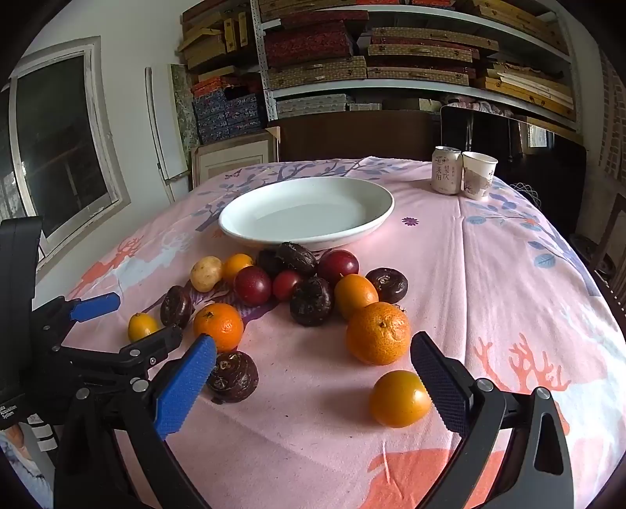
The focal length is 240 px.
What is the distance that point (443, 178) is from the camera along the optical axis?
1.279 feet

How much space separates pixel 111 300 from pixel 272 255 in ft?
0.590

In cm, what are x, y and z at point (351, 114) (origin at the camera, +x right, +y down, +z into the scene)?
(18.5, -77.7, 103.9)

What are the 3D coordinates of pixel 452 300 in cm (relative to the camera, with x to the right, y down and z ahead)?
(13.1, 3.2, 20.0)

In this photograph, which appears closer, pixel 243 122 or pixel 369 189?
pixel 369 189

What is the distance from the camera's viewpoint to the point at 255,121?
125.8cm

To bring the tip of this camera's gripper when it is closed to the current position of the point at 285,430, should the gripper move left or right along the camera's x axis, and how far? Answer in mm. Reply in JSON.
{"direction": "left", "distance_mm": 20}

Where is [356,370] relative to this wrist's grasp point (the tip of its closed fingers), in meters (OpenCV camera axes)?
(0.030, 0.039, 0.035)

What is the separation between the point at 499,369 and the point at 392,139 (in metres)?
1.181

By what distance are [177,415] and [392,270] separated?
20.7 cm

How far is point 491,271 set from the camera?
219 millimetres

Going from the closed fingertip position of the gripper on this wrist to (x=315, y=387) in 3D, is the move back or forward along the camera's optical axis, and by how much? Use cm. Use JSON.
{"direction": "forward", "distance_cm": 2.8}

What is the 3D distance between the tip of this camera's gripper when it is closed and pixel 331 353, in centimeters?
6.1

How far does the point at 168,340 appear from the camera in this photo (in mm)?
133

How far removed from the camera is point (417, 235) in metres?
0.299

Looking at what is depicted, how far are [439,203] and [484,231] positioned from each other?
0.376 feet

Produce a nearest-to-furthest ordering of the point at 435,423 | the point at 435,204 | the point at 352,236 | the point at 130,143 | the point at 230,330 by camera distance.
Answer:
the point at 435,423 < the point at 230,330 < the point at 352,236 < the point at 435,204 < the point at 130,143

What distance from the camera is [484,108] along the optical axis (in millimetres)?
796

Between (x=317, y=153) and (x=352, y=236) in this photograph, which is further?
(x=317, y=153)

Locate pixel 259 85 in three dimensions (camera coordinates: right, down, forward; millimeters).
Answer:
(-348, -1152, 1179)

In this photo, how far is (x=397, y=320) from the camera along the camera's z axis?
154 millimetres

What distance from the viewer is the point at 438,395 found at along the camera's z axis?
7.7cm

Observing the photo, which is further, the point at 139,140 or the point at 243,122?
the point at 243,122

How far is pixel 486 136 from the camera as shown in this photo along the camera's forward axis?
0.789m

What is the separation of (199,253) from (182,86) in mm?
1602

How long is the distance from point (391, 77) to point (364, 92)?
21.5 cm

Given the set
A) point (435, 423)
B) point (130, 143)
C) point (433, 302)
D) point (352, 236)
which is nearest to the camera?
point (435, 423)
